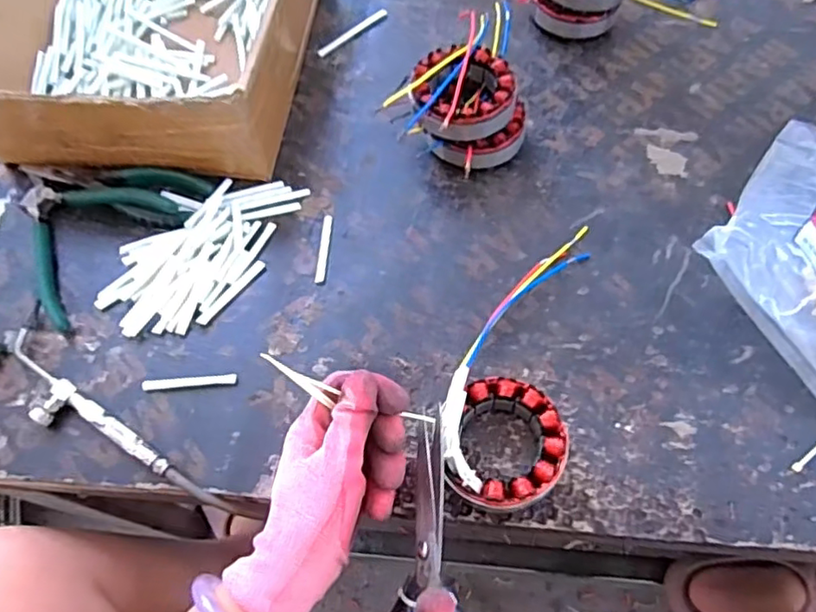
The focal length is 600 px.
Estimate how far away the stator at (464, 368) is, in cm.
42.9
